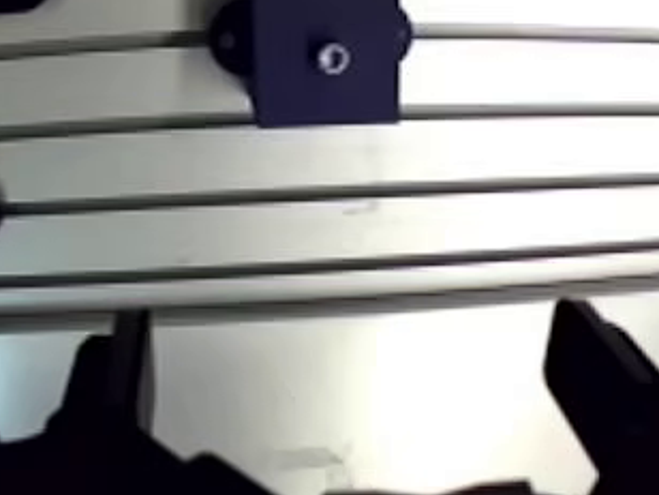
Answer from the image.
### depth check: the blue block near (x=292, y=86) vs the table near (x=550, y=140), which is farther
the table

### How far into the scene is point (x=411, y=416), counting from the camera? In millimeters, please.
582 millimeters

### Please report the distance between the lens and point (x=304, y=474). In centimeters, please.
59.0 centimeters

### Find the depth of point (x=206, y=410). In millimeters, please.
555 millimeters

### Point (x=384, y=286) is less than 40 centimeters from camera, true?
nope

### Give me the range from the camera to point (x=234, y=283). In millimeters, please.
529 millimeters

